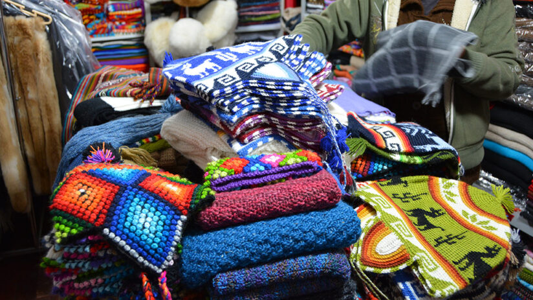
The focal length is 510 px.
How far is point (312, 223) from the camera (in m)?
0.856
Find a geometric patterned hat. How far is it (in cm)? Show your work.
Position in the image: (127, 208)
Edge pixels: (52, 196), (187, 219)
Apparent size = √((187 - 52)² + (219 - 196)²) = 137 px
Physical size ≈ 22.0 cm
Distance from the camera = focal length × physical size / apparent size = 510 × 22.0 / 137 = 81.9 cm
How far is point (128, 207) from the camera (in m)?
0.822
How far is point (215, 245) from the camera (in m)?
0.829
